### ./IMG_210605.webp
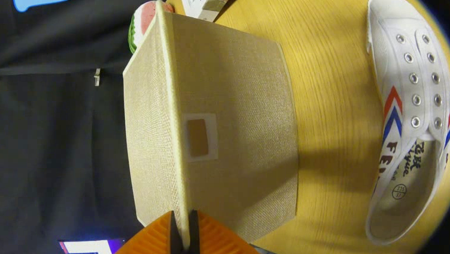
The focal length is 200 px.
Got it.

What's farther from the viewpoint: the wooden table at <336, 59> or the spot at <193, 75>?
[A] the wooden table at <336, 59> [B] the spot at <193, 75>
A

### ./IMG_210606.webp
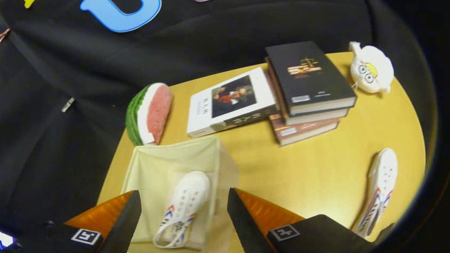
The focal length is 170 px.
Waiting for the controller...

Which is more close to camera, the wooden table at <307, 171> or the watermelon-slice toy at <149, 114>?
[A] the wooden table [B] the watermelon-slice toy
A

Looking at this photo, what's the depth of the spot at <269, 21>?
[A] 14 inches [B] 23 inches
B

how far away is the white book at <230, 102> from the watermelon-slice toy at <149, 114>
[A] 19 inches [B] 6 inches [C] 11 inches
C

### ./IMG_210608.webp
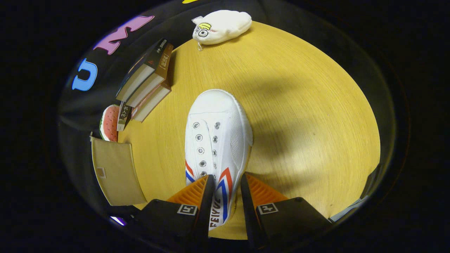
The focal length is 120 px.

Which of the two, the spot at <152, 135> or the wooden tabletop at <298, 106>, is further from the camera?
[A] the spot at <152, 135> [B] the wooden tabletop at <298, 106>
A

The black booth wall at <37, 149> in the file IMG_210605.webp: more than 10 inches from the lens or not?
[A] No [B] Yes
B

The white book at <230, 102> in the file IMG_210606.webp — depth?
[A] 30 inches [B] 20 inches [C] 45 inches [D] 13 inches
B

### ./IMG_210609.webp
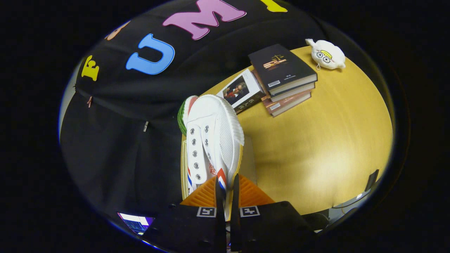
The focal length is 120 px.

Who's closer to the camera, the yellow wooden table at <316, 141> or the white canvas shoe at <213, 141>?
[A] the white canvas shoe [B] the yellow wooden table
A

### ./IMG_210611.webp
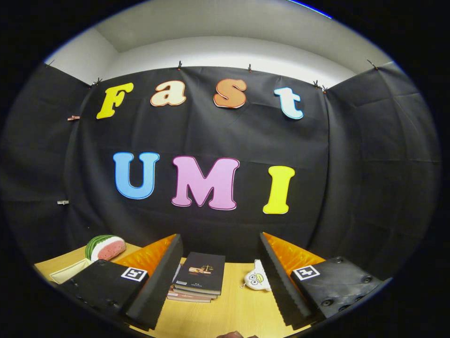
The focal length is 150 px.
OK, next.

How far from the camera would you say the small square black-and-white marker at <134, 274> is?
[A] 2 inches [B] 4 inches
A

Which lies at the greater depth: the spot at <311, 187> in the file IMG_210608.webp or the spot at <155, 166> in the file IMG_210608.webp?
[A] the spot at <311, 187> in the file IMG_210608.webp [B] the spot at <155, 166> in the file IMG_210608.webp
B

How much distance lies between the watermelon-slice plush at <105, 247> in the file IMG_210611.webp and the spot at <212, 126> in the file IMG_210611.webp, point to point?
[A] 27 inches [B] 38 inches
B

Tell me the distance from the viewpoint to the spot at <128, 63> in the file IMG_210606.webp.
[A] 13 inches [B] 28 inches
B

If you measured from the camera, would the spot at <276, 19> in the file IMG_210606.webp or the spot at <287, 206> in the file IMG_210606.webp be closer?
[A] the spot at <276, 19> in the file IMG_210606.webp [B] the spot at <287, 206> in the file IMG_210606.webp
B

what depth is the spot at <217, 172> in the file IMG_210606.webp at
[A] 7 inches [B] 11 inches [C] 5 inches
B

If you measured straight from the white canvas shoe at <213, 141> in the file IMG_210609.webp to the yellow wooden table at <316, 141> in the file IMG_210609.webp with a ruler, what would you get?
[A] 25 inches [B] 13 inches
B

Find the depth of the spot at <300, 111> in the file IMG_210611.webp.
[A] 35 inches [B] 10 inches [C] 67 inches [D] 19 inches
A

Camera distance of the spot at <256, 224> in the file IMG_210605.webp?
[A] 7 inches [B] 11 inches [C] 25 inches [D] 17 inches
A

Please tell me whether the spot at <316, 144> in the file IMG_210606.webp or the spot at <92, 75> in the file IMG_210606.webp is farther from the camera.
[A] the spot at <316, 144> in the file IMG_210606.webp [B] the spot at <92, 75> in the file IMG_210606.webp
B

